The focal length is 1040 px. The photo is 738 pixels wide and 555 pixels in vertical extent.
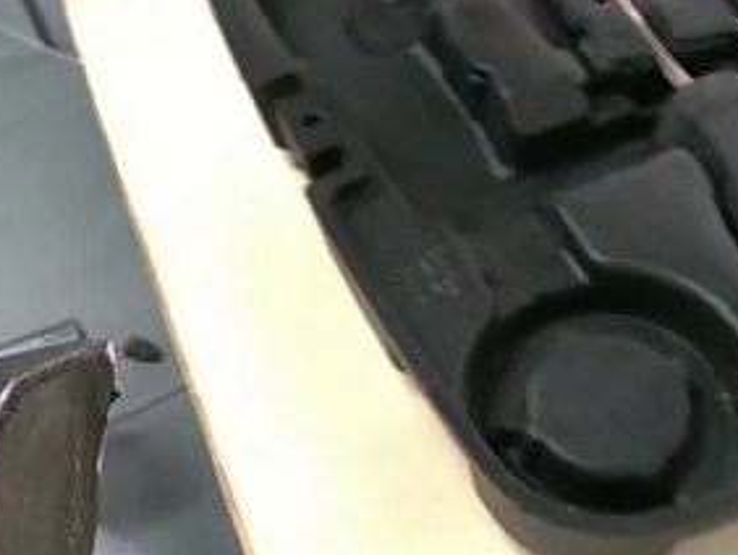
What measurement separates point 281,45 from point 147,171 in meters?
0.05

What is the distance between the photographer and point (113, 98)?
0.30 m

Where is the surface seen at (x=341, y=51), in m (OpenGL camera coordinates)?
(-0.007, 0.062, -0.292)

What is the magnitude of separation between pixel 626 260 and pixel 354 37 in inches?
4.45

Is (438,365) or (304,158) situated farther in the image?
(304,158)

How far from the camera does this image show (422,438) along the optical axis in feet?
0.74

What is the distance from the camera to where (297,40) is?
29.6 centimetres

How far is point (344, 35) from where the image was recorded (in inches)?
11.66

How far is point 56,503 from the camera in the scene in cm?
8.3

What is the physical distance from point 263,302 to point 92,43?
112 millimetres

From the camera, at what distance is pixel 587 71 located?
0.26m

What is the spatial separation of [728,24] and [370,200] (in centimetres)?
10.3

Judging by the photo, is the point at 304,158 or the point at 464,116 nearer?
the point at 304,158

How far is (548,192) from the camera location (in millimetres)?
255

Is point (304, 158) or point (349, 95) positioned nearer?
point (304, 158)

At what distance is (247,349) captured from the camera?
24.4 cm

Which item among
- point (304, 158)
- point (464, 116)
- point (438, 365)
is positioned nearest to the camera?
point (438, 365)

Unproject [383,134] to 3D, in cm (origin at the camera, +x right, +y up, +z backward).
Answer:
(0.4, 3.7, -27.2)

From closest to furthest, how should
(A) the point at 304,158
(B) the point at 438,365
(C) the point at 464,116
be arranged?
(B) the point at 438,365, (A) the point at 304,158, (C) the point at 464,116

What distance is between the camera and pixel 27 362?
3.35 inches

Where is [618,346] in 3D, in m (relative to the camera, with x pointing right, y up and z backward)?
(0.052, -0.014, -0.216)

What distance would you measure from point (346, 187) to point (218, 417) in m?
0.06
